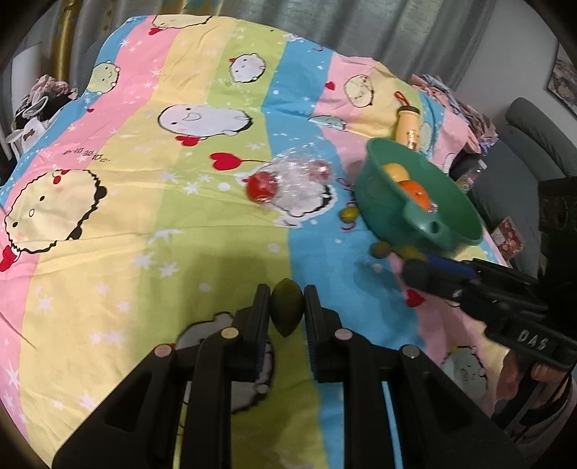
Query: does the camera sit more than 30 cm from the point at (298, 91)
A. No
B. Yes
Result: B
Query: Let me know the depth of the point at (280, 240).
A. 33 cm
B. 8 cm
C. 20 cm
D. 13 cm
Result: C
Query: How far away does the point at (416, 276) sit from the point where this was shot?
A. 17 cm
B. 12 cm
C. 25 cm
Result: B
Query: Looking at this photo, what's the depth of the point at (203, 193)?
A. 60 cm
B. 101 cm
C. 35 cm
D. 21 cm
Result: D
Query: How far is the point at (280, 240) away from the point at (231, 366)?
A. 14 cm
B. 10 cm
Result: A
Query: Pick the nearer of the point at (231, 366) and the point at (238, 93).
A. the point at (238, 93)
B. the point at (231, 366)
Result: B
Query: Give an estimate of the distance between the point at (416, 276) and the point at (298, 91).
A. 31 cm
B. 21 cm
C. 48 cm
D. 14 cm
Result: C
